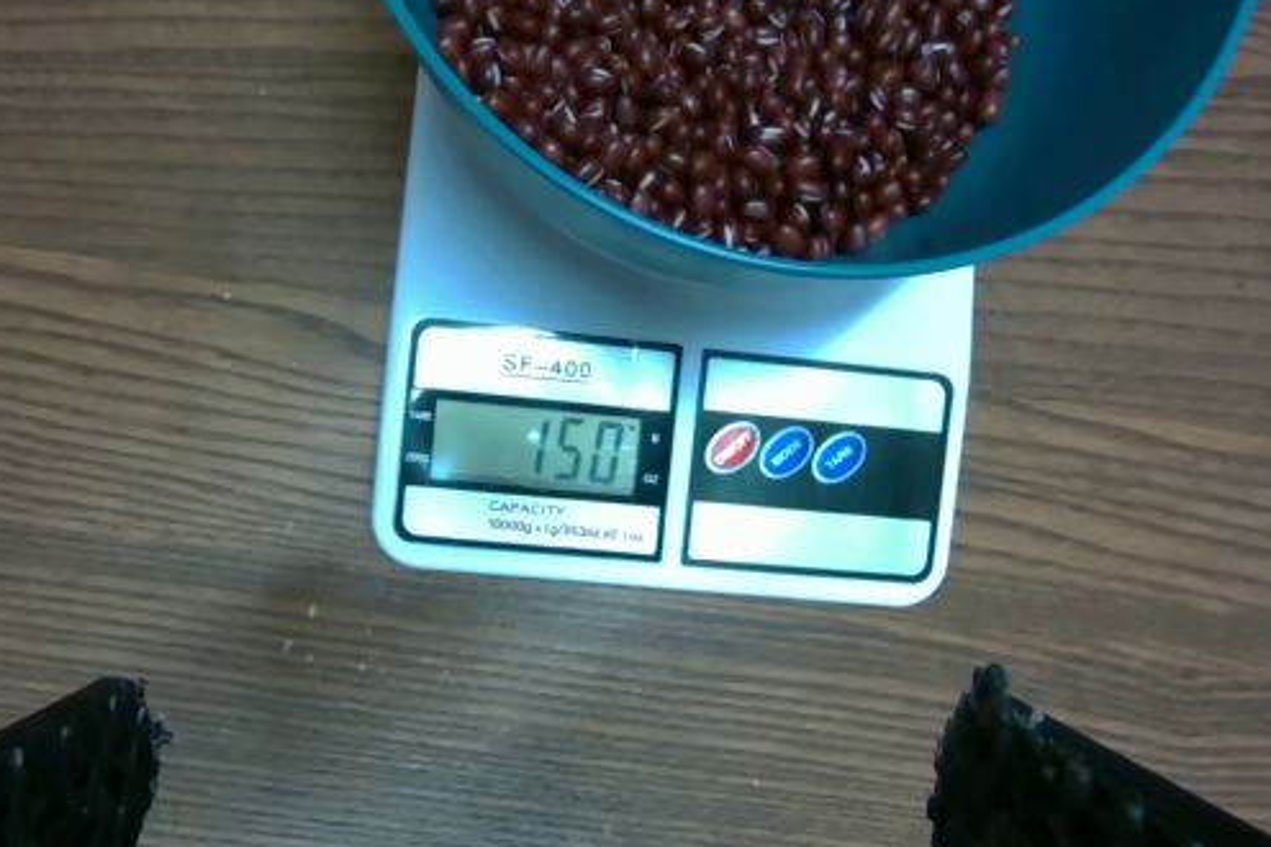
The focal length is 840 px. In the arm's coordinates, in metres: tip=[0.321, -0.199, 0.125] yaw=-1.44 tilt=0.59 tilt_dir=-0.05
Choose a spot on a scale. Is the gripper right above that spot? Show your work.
Scale: at (666, 473)
Spot straight below the gripper: (499, 618)
Gap right in the picture: about 0.041 m
Gap up in the picture: about 0.038 m
Picture right, in the arm's axes = (cos(yaw), sin(yaw)) = (cos(-1.44), sin(-1.44)) = (0.130, -0.991)
Picture up, in the arm's axes = (-sin(yaw), cos(yaw)) = (0.991, 0.130)
Move = gap right * picture right + gap up * picture up = 0.041 * (0.130, -0.991) + 0.038 * (0.991, 0.130) = (0.043, -0.036) m
New position = tip + move = (0.321, -0.199) + (0.043, -0.036) = (0.364, -0.235) m
Length of the move = sqrt(0.043^2 + (-0.036)^2) = 0.056 m
Lined up (within 0.02 m)? 0.056 >= 0.02, so no
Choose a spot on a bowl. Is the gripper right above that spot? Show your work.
Bowl: at (1074, 180)
Spot straight below the gripper: (499, 618)
Gap right in the picture: about 0.098 m
Gap up in the picture: about 0.087 m
Picture right, in the arm's axes = (cos(yaw), sin(yaw)) = (cos(-1.44), sin(-1.44)) = (0.130, -0.991)
Picture up, in the arm's axes = (-sin(yaw), cos(yaw)) = (0.991, 0.130)
Move = gap right * picture right + gap up * picture up = 0.098 * (0.130, -0.991) + 0.087 * (0.991, 0.130) = (0.099, -0.086) m
New position = tip + move = (0.321, -0.199) + (0.099, -0.086) = (0.420, -0.285) m
Length of the move = sqrt(0.099^2 + (-0.086)^2) = 0.131 m
Lined up (within 0.02 m)? 0.131 >= 0.02, so no
